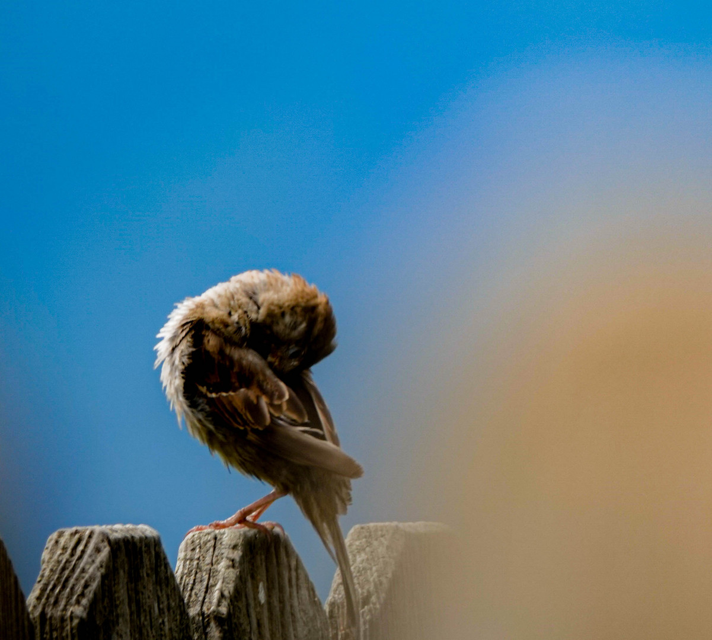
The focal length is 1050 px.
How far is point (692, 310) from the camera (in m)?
0.388
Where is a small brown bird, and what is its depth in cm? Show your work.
Location: (263, 398)
Endpoints: (218, 287), (357, 637)
Span in pixels = sqrt((357 - 218)^2 + (637 - 287)^2) = 377 px
Real span: about 12.8 cm
Depth = focal length * real span / span in pixels = 1050 * 12.8 / 377 = 35.6 cm
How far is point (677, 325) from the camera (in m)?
0.389
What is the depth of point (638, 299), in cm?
40.2
